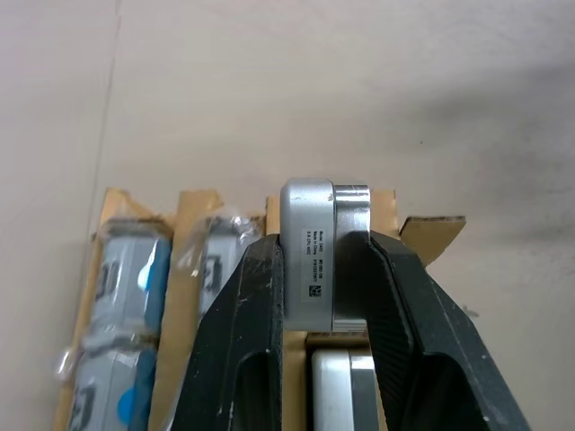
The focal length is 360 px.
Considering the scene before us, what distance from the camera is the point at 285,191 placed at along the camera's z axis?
9.5cm

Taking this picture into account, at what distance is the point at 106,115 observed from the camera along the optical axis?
0.25m

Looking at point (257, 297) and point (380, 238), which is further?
point (380, 238)

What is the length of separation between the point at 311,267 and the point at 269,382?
0.04m

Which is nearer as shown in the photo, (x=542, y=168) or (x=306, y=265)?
(x=306, y=265)

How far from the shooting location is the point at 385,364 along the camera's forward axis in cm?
7.2

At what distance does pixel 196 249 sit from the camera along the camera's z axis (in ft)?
0.51

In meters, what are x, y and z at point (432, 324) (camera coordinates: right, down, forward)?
(0.026, 0.019, 0.062)

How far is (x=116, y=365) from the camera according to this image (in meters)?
0.14

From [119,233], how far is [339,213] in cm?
11.3

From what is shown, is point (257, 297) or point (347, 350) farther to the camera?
point (347, 350)

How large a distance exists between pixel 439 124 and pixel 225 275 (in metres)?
0.17

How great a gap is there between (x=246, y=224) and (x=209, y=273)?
0.03 meters

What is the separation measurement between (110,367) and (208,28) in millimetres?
244

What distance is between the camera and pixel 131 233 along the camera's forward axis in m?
0.16

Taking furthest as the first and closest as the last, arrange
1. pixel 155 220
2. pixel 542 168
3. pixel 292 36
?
pixel 292 36, pixel 542 168, pixel 155 220

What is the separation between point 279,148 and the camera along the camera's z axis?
22.7cm

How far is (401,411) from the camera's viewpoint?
0.07m

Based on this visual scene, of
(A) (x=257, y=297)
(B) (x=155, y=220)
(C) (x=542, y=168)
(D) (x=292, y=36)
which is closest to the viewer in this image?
(A) (x=257, y=297)

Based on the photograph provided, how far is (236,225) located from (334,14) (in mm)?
205

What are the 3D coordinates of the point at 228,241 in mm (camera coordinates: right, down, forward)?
(-25, 10, 153)

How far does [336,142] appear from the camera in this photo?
22.6cm

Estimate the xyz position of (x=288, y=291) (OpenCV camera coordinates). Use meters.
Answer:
(0.001, 0.019, 0.093)
